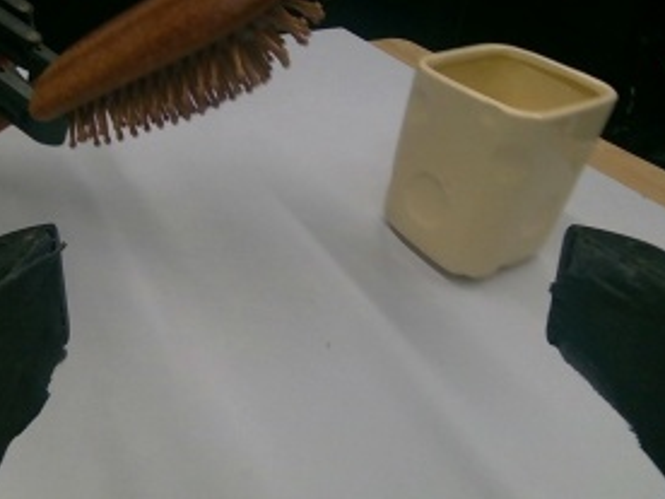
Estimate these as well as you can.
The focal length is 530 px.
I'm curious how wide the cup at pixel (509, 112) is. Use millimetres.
Roughly 100 millimetres.
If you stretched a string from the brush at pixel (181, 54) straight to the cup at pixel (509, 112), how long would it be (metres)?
I get 0.150 metres.
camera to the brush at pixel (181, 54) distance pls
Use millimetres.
Roughly 210 millimetres.
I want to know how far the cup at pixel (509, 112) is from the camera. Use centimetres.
Looks like 24.1 centimetres.
